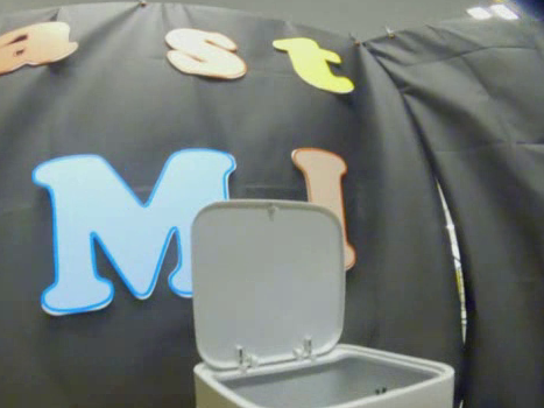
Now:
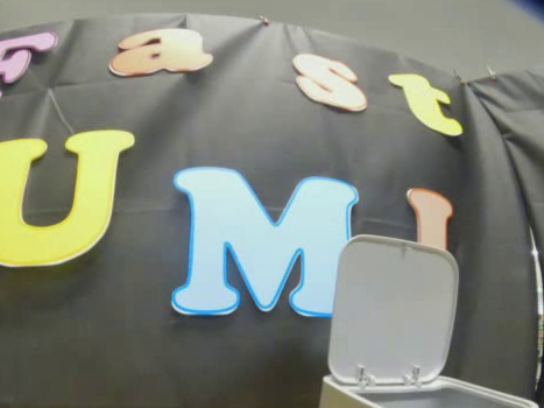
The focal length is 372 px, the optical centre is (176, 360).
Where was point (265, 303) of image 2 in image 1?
[141, 291]
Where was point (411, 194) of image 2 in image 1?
[297, 154]
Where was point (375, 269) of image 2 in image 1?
[239, 237]
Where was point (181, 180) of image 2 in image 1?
[40, 174]
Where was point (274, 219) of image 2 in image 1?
[143, 200]
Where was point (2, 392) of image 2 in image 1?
out of view
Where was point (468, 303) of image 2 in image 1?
[374, 262]
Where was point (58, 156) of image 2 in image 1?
out of view
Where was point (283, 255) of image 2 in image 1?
[156, 237]
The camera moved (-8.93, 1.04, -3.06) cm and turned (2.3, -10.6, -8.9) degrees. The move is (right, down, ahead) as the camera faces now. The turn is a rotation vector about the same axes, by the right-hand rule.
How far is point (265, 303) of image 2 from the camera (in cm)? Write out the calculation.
Match in image 1: (141, 291)
Lens distortion: too large to triangulate
Depth by eye ≈ 72.0 cm
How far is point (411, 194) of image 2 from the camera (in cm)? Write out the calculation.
Match in image 1: (297, 154)
Lens distortion: too large to triangulate
Depth by eye ≈ 71.7 cm
